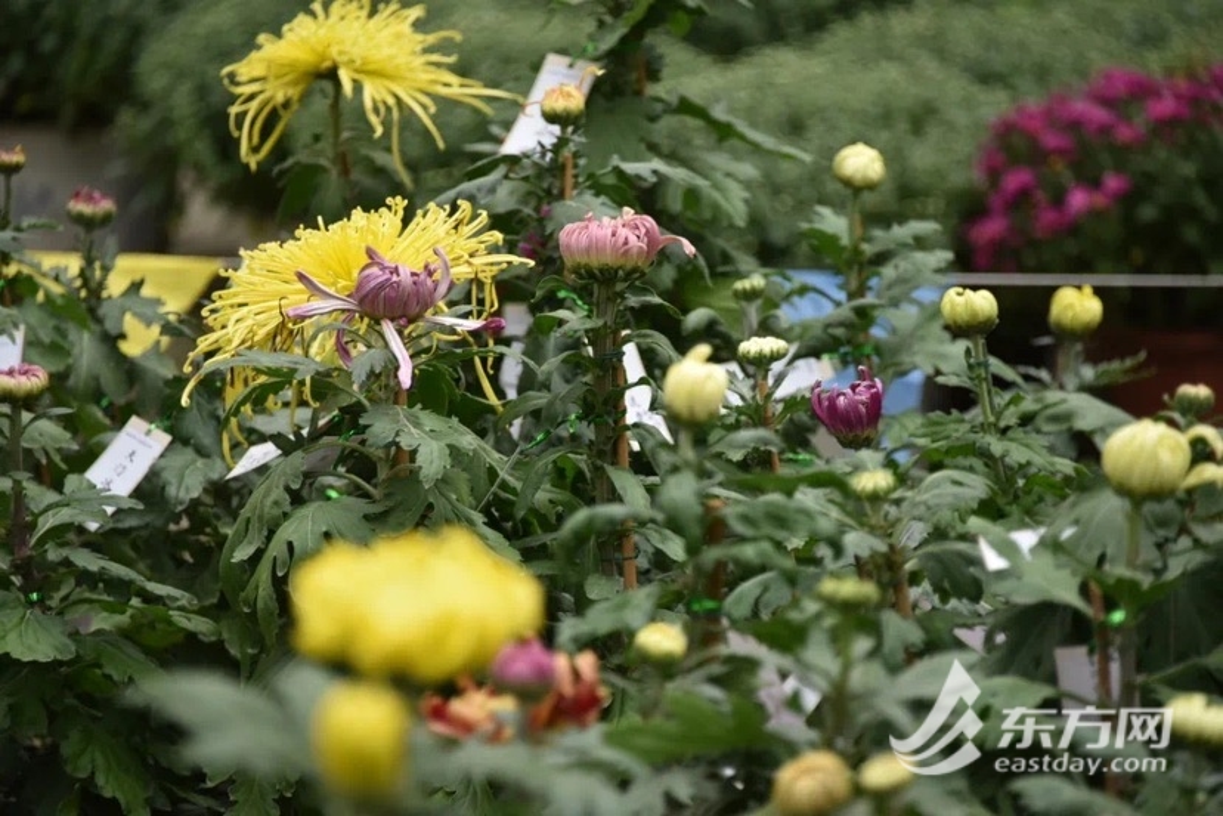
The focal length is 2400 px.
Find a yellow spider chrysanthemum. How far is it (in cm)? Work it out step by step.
Location: (340, 272)
Endpoints: (189, 358), (488, 222)
Apparent span = √((488 - 189)² + (358 - 222)²) = 328 px
True span ≈ 16.9 cm
Distance from the camera = focal length · true span / apparent span = 2400 · 16.9 / 328 = 123.7 cm
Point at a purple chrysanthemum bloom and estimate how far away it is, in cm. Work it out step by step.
Location: (390, 305)
Endpoints: (287, 309), (504, 321)
Apparent span = √((504 - 287)² + (321 - 309)²) = 217 px
True span ≈ 10.5 cm
Distance from the camera = focal length · true span / apparent span = 2400 · 10.5 / 217 = 116.1 cm
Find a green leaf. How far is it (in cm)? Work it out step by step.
Location: (693, 729)
Endpoints: (606, 738), (764, 722)
Apparent span = √((764 - 606)² + (738 - 722)²) = 159 px
True span ≈ 6.0 cm
Distance from the camera = focal length · true span / apparent span = 2400 · 6.0 / 159 = 90.6 cm
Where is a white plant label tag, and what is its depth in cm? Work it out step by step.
Location: (127, 460)
Endpoints: (86, 525), (154, 427)
Apparent span = √((154 - 86)² + (525 - 427)²) = 119 px
True span ≈ 7.0 cm
Distance from the camera = focal length · true span / apparent span = 2400 · 7.0 / 119 = 141.2 cm
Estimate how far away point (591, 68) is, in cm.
155.6
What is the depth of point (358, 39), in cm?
155.8
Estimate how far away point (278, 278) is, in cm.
123.9
